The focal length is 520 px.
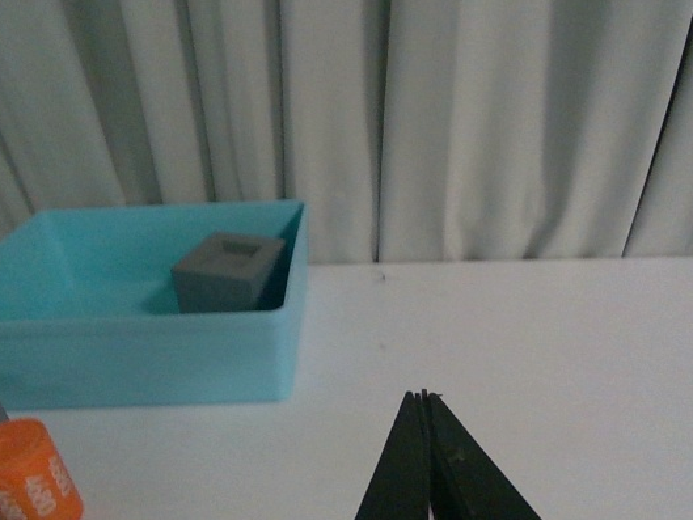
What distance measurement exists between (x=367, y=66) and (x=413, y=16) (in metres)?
0.071

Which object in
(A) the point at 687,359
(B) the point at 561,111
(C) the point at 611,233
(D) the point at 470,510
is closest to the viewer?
(D) the point at 470,510

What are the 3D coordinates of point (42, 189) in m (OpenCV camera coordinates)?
(-0.365, -0.085, 0.637)

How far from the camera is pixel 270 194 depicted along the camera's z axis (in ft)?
2.099

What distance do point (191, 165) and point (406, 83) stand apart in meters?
0.265

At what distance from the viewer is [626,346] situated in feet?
1.730

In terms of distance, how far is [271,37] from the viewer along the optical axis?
55.2 centimetres

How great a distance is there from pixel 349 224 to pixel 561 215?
270 mm

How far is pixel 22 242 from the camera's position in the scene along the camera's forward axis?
0.588 meters

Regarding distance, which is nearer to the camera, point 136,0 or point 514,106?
point 136,0

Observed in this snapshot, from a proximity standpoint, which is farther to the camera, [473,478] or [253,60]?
[253,60]

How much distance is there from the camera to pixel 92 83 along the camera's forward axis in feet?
1.936

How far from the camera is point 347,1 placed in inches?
20.94

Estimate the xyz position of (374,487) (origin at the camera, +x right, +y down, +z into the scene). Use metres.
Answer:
(0.004, 0.032, 0.072)

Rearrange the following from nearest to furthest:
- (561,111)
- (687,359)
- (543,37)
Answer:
(687,359), (543,37), (561,111)

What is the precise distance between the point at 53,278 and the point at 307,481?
421 millimetres

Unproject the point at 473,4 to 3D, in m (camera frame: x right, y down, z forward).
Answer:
(0.126, -0.253, 0.524)

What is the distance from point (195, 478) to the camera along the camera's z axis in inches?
15.84

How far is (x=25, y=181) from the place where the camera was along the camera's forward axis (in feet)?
2.080

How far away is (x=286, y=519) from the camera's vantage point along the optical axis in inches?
14.47

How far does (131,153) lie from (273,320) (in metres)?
0.339

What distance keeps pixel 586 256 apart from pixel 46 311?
26.66 inches
